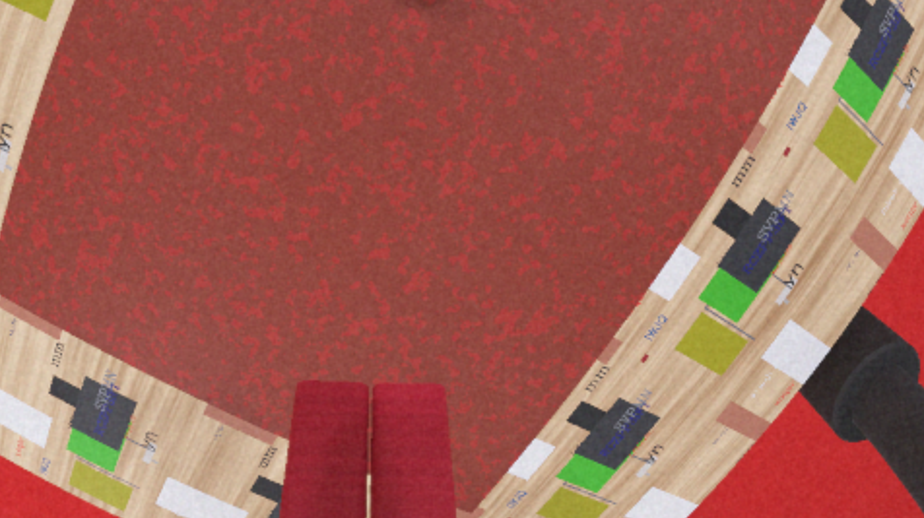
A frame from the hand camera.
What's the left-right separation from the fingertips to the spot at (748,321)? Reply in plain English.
It comes to 23.8 centimeters to the right.
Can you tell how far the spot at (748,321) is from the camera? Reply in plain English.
I'd estimate 37.1 centimeters.
